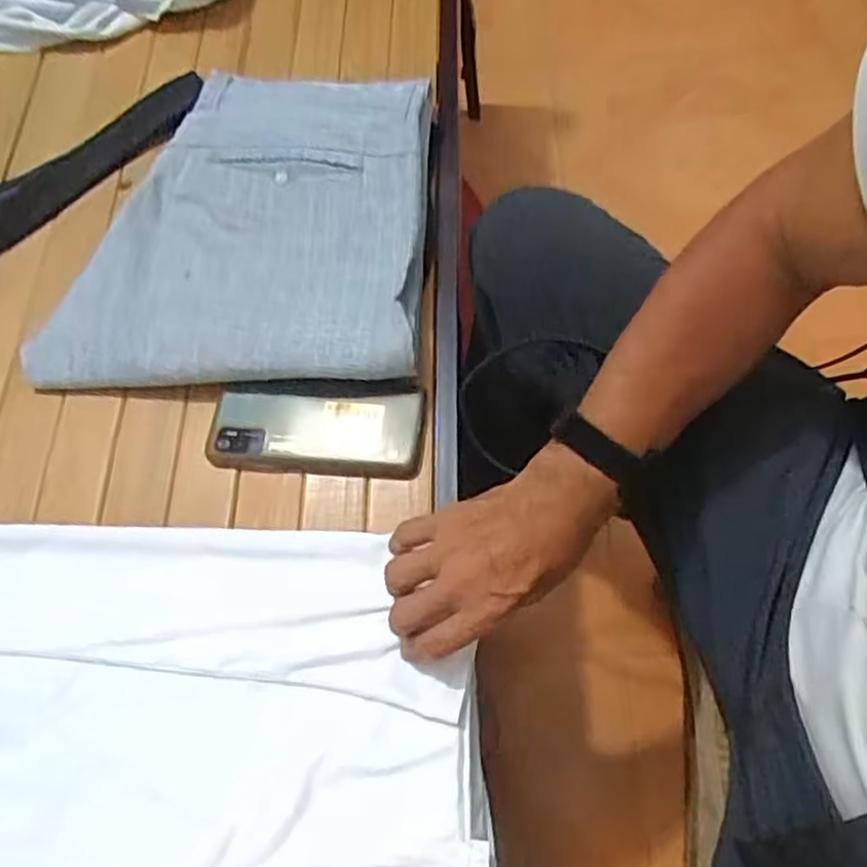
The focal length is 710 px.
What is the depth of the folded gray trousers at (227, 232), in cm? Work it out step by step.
Opposite edges: (22, 348), (416, 348)
Actual size parallel to the image plane ≈ 33.4 cm
Apparent size = 416 - 22 = 394 px
Distance = focal length * actual size / apparent size = 710 * 33.4 / 394 = 60.2 cm
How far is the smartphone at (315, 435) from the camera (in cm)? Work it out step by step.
Opposite edges: (209, 435), (423, 435)
Actual size parallel to the image plane ≈ 16.7 cm
Apparent size = 423 - 209 = 214 px
Distance = focal length * actual size / apparent size = 710 * 16.7 / 214 = 55.4 cm
